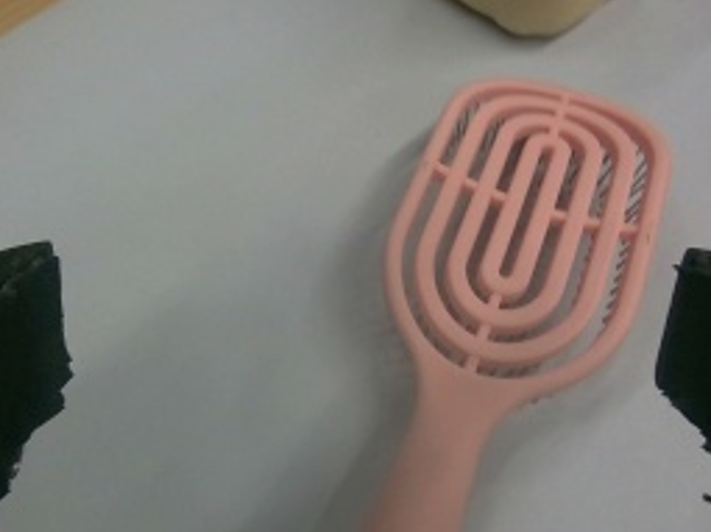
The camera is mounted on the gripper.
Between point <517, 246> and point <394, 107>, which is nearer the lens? point <517, 246>
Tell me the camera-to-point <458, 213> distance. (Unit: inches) about 7.6in
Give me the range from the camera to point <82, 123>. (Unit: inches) about 9.7in
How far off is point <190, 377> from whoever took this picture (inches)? about 7.8in
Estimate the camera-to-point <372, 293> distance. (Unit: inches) about 8.3in
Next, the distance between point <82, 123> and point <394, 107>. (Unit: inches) about 5.2in
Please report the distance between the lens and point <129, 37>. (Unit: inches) about 10.6in
